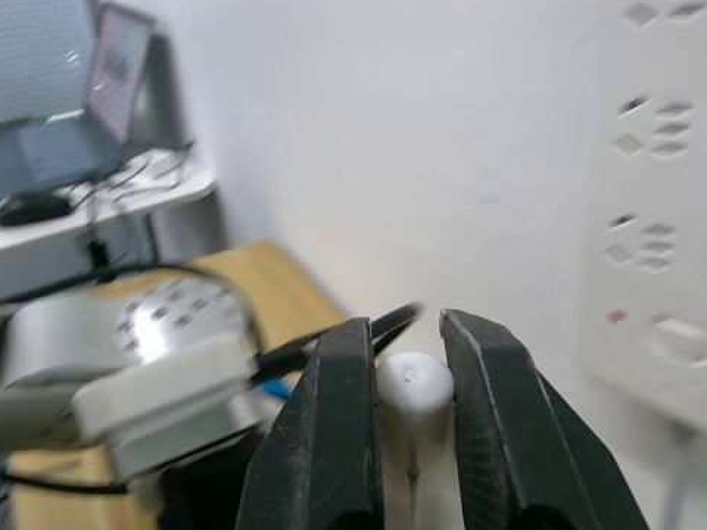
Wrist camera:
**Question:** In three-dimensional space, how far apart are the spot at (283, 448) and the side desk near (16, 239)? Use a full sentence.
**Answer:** The distance from the spot at (283, 448) to the side desk near (16, 239) is 90.8 centimeters.

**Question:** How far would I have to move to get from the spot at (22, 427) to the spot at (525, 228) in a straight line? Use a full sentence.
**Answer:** The spot at (22, 427) and the spot at (525, 228) sit about 25.9 centimeters from each other.

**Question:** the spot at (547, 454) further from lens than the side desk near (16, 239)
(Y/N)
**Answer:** N

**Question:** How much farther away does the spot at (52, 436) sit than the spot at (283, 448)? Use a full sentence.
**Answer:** The distance from the camera to the spot at (52, 436) minus the distance to the spot at (283, 448) comes out to 16.6 centimeters.

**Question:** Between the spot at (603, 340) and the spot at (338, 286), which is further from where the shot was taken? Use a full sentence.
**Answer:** Between the spot at (338, 286) and the spot at (603, 340), the one lying at greater depth is the spot at (338, 286).

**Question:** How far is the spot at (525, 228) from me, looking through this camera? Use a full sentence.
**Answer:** Relative to the camera, the spot at (525, 228) sits at a depth of 31.9 centimeters.

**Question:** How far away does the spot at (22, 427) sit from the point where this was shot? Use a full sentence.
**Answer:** The spot at (22, 427) appears at a camera distance of 22.9 centimeters.

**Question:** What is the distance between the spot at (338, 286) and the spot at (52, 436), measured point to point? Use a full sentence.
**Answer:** The 3D distance between the spot at (338, 286) and the spot at (52, 436) comes to 39.1 centimeters.

